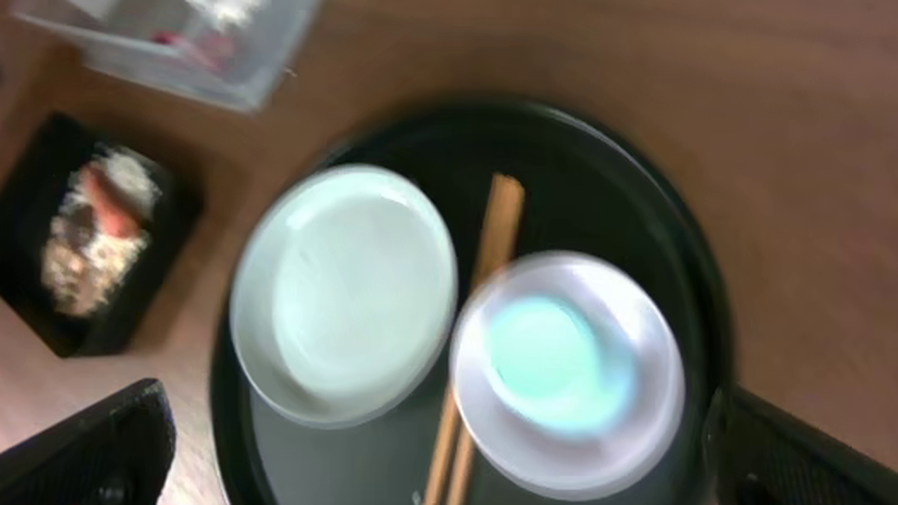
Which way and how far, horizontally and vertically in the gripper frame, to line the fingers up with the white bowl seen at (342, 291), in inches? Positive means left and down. (3, 6)
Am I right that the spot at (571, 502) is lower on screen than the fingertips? yes
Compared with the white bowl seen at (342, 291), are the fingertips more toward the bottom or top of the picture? bottom
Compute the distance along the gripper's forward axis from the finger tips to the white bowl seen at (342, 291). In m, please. 0.29
